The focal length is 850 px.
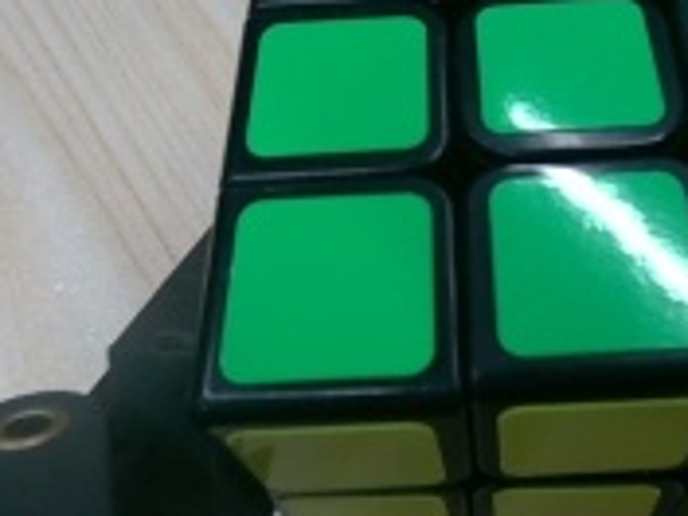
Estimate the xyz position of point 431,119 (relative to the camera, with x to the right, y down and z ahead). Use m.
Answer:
(0.007, -0.011, 0.068)

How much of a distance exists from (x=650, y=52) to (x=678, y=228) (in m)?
0.02

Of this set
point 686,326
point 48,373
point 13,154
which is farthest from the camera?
point 13,154

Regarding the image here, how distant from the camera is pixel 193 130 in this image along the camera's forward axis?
14.6 cm

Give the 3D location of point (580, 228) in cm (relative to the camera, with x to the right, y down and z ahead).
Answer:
(1.7, -0.2, 6.1)

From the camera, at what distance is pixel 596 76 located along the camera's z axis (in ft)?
0.22

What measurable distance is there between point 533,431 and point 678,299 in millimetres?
14

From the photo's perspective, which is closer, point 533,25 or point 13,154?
point 533,25

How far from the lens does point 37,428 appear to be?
0.226ft

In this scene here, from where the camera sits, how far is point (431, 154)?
0.07m

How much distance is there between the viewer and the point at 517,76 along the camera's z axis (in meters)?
0.07

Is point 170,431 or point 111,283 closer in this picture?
point 170,431

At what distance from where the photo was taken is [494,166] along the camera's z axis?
66 millimetres

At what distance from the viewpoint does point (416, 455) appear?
65 mm

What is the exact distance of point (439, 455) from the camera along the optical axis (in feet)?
0.21

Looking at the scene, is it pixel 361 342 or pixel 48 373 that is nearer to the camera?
pixel 361 342

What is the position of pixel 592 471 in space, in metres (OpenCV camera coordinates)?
(0.020, 0.017, 0.067)

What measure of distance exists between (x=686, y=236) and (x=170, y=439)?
0.139 feet

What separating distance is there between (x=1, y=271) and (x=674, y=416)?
0.11 meters

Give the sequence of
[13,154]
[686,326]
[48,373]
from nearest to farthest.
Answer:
[686,326] < [48,373] < [13,154]

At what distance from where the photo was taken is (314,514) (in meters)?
0.08
